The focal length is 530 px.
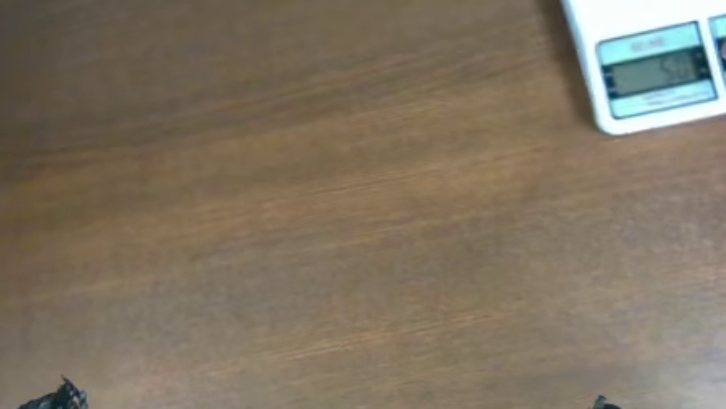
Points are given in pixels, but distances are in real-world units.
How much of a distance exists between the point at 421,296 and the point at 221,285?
14.0 cm

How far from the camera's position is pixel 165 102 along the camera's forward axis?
413 mm

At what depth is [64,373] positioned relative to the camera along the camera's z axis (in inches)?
14.27

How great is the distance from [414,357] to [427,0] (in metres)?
0.26

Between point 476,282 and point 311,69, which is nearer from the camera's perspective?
point 476,282

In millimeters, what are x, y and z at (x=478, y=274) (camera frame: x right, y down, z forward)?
(76, 47, 355)

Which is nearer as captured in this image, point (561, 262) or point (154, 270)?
point (561, 262)

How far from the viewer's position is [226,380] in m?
0.35

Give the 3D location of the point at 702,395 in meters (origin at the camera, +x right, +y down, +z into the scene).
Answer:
(0.207, 0.116, 0.322)

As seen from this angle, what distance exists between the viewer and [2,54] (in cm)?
44.1

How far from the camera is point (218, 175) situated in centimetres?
39.2

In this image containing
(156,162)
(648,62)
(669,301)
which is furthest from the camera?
(156,162)

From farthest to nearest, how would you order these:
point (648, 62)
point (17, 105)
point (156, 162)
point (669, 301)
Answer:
point (17, 105) > point (156, 162) > point (648, 62) > point (669, 301)

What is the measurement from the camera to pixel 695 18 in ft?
1.20

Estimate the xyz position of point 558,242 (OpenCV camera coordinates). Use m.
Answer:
(0.129, 0.026, 0.355)

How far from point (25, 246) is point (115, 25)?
19.2 cm

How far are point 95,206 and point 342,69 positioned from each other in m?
0.21

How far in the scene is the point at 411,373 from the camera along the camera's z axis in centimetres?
34.1

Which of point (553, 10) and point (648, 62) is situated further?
point (553, 10)

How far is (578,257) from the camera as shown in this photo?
13.84 inches

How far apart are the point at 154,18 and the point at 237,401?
12.18 inches

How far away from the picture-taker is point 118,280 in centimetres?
37.7

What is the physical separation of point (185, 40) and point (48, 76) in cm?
12.0
